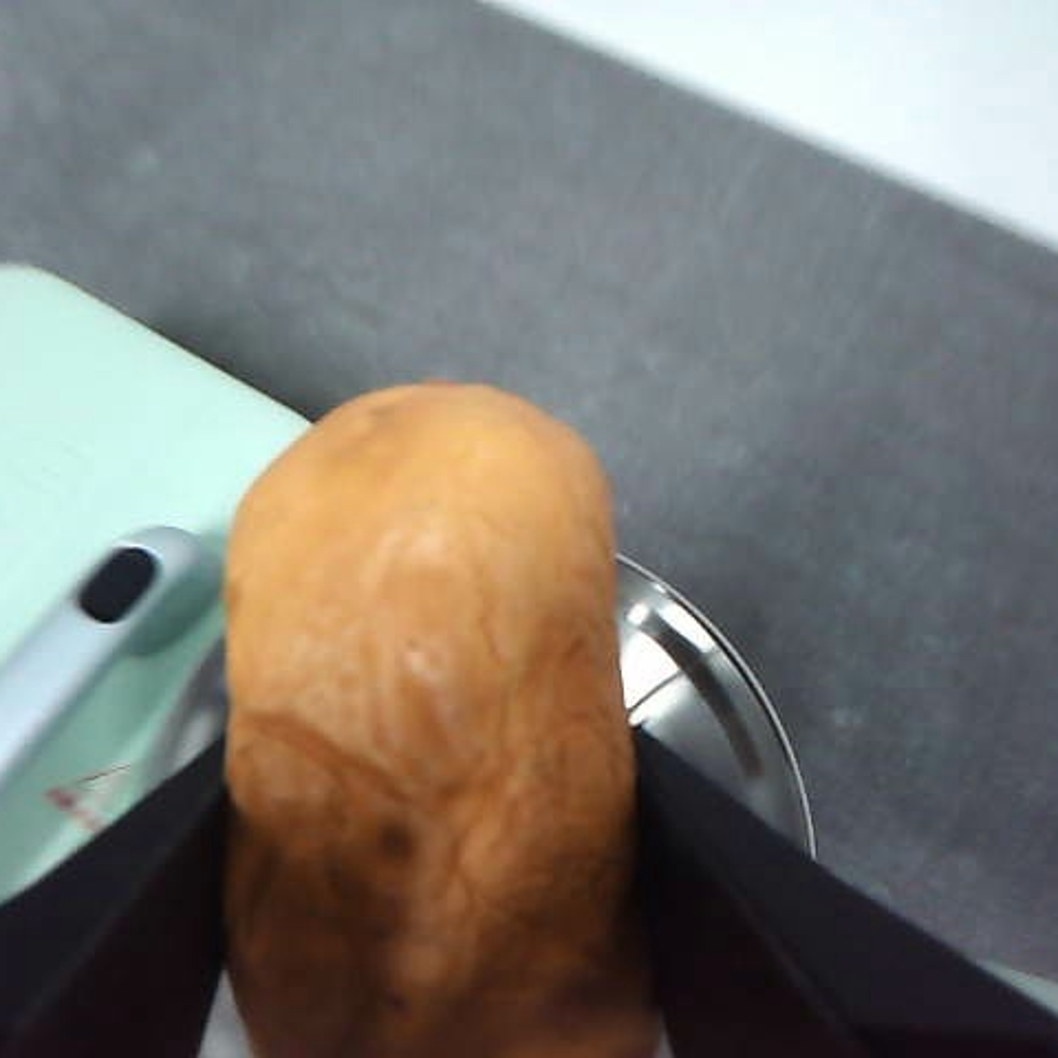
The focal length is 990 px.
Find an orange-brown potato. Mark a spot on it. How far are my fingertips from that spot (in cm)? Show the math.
Where the fingertips would meet: pixel (437, 763), depth ≈ 12.3 cm
Orange-brown potato: pixel (428, 750), depth ≈ 9.0 cm
Forward = object depth − fingertip depth = 9.0 − 12.3 = -3.3 cm
Right of the fingertips ≈ -0.1 cm
Down from the fingertips ≈ -0.9 cm
Total distance = √(forward² + right² + down²) = √((-3.3)² + (-0.1)² + (-0.9)²) = 3.4 cm
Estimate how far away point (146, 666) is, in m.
0.293
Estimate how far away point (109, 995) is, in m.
0.080
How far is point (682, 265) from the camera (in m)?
0.476
